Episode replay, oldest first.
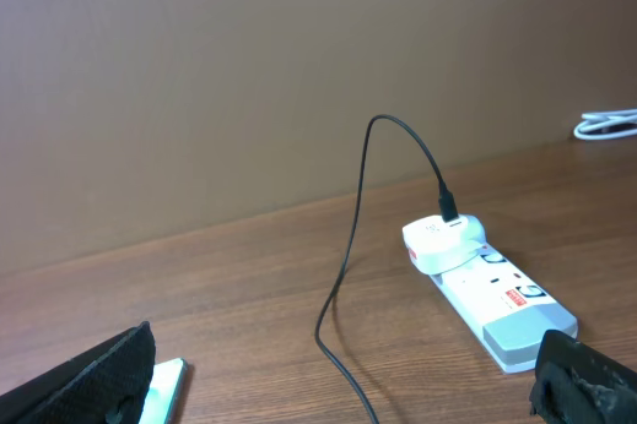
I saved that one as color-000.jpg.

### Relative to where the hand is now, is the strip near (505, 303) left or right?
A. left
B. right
B

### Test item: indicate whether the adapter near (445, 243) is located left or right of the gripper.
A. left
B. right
B

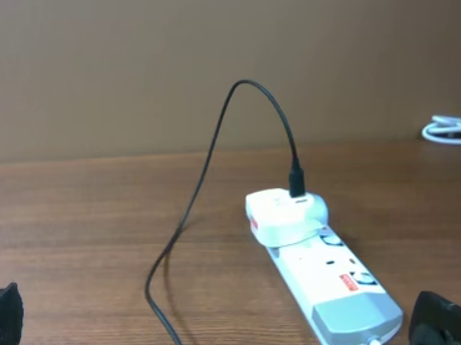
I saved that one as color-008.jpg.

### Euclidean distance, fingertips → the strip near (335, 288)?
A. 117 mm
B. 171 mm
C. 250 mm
C

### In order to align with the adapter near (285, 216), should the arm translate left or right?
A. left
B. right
B

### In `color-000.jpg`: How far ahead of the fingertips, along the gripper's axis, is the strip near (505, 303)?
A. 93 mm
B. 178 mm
B

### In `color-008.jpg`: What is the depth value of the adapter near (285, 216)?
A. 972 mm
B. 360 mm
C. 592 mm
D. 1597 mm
B

